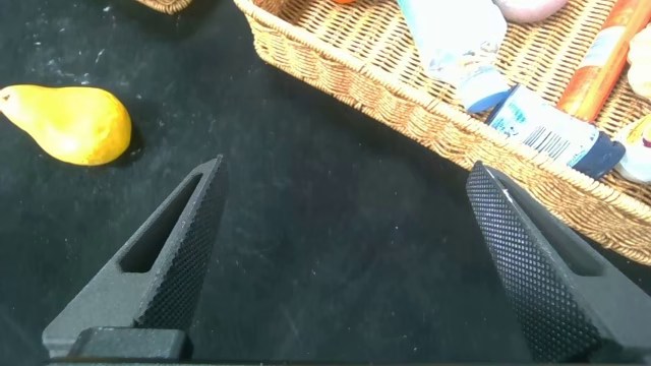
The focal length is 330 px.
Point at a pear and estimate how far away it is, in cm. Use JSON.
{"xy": [69, 124], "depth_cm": 26.5}
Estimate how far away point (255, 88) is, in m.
0.316
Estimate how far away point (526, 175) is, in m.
0.234
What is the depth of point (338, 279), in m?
0.264
